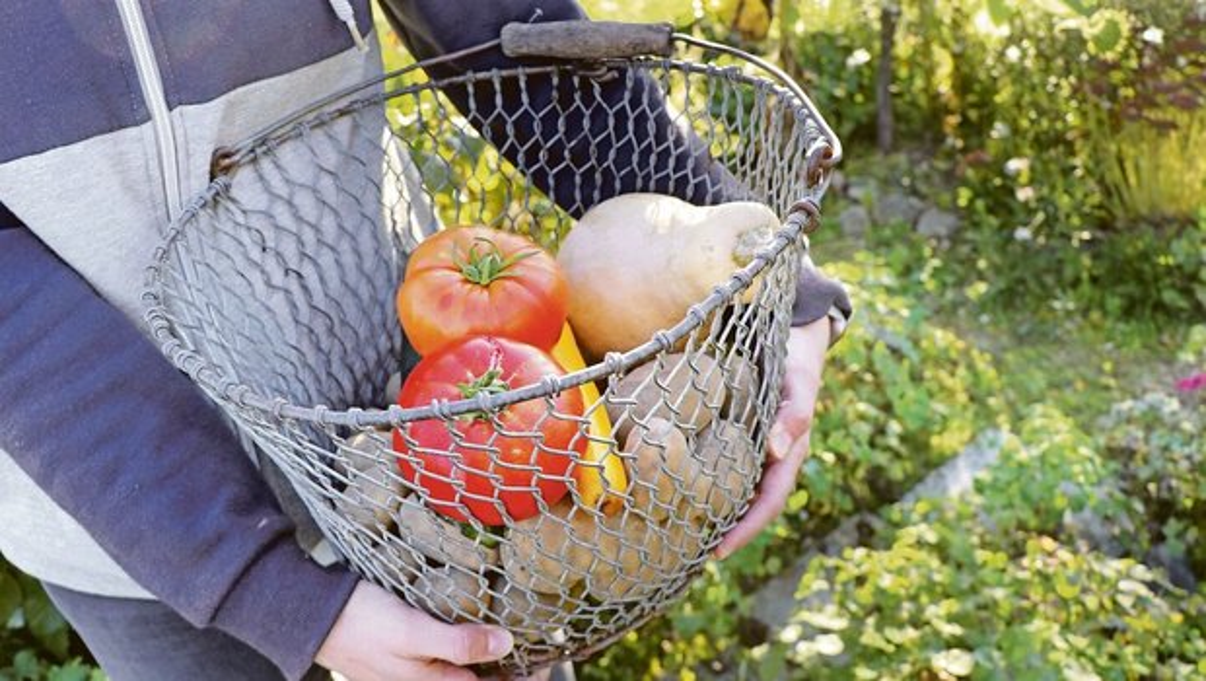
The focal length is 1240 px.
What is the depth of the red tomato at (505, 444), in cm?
73.2
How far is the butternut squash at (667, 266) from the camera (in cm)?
93.7
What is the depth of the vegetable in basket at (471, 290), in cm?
90.0
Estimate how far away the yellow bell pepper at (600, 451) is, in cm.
77.0
